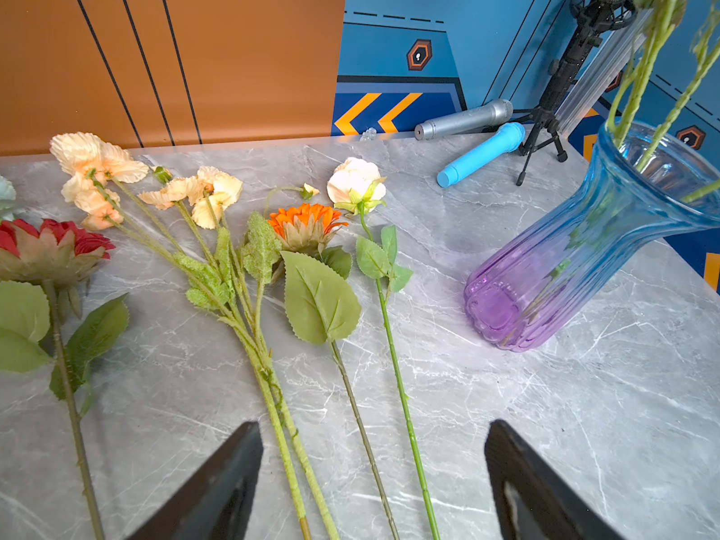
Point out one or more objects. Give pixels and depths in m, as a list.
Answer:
- vase [561,271]: 0.258 m
- small tripod [542,126]: 0.523 m
- orange daisy [306,224]: 0.307 m
- grey microphone [463,119]: 0.553 m
- white rose [355,180]: 0.384 m

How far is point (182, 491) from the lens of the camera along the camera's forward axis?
0.225 feet

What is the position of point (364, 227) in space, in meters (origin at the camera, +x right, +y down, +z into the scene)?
(0.007, -0.051, 0.387)

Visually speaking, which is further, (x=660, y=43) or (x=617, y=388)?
(x=617, y=388)

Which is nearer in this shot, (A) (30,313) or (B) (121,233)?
(A) (30,313)

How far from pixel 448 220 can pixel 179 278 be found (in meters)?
0.35

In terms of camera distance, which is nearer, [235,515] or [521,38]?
[235,515]

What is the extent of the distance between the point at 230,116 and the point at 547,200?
539mm

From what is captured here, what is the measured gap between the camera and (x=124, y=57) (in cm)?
35.2

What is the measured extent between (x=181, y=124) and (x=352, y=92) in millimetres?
253

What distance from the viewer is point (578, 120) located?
2.247ft

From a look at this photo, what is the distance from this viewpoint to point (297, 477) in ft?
0.84

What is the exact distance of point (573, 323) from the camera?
387 millimetres

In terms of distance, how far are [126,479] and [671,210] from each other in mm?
413

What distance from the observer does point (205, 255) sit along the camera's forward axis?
0.34 metres

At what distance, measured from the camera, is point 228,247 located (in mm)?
333

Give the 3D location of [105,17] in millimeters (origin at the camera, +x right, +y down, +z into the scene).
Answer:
(-261, -243, 321)

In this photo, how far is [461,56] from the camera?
0.50 m
